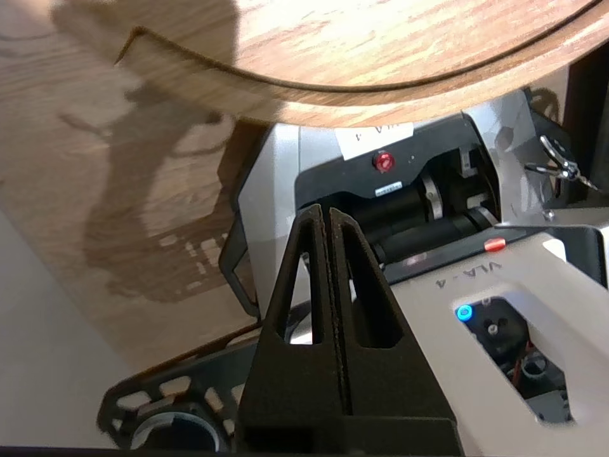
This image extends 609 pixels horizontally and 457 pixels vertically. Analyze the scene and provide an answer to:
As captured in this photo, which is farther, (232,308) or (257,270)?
(232,308)

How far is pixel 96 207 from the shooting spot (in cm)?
85.2

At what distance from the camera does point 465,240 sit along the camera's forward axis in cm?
44.1

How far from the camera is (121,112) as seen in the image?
2.468 ft

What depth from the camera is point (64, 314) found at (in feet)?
3.00

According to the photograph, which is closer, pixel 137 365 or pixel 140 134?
pixel 140 134

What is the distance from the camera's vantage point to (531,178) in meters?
0.65

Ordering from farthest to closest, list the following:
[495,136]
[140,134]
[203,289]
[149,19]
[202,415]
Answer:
[203,289]
[140,134]
[495,136]
[202,415]
[149,19]

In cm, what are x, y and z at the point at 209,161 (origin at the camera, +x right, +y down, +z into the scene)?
(-19.7, -13.8, 84.6)

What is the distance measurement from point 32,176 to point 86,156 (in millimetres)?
111

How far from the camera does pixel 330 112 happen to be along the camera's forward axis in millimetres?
219

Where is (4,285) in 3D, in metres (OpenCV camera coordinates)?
(-0.570, 0.109, 0.756)

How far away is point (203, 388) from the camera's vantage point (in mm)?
435

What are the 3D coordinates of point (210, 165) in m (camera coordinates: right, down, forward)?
(-0.196, -0.130, 0.851)

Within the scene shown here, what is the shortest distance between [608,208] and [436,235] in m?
0.17

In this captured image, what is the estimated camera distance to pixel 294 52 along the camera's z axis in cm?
20.3

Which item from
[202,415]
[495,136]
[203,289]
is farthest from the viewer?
[203,289]

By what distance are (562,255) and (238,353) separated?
0.33 metres

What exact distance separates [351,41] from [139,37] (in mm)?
101

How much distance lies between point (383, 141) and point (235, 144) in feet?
1.15

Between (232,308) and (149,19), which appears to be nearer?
(149,19)

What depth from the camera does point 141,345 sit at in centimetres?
108.4

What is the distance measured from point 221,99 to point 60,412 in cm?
85.9
